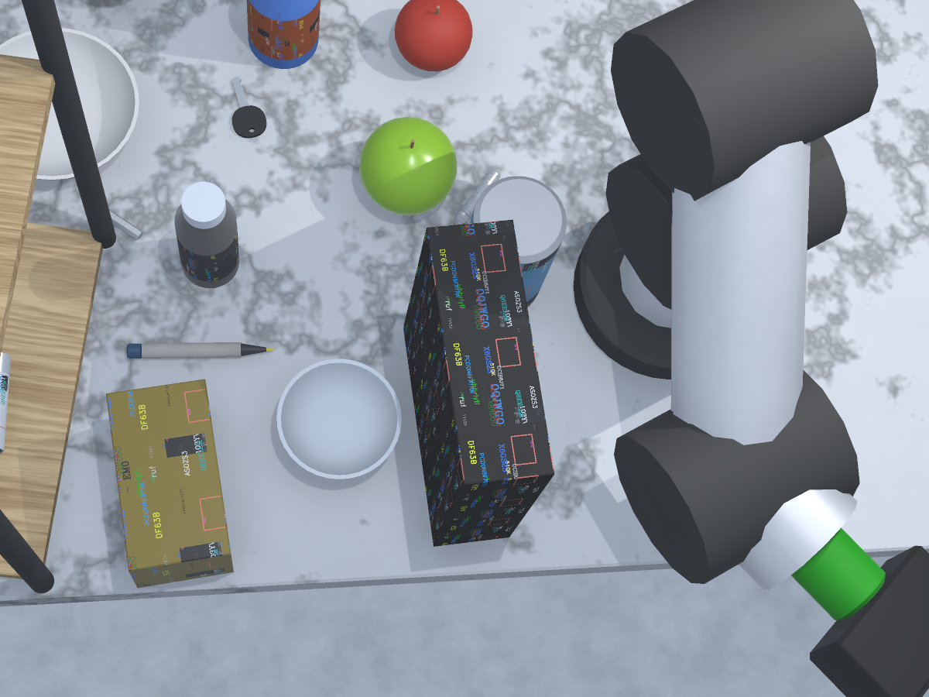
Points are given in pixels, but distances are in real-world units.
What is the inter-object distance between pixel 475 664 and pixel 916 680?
1109 mm

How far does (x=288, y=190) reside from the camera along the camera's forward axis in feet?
4.00

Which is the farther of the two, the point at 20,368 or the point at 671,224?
the point at 20,368

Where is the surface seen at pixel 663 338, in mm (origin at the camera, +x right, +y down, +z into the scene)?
(149, -8, 1178)

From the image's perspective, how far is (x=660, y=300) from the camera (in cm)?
107.7

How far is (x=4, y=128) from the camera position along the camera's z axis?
910mm

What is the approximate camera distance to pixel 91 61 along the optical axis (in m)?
1.22

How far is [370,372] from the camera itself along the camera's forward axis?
3.776 ft

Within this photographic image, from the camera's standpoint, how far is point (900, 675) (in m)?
0.99

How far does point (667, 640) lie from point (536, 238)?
1117 millimetres

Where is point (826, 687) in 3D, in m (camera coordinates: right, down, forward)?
(0.480, 0.449, 2.093)

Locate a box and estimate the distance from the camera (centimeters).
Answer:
(475, 383), 97.5 centimeters

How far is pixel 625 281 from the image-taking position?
46.28 inches

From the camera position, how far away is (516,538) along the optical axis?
3.787ft

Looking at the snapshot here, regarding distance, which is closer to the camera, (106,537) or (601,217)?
(106,537)

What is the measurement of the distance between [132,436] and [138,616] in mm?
1009

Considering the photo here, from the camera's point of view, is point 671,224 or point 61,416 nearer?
point 671,224

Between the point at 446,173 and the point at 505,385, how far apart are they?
10.05 inches
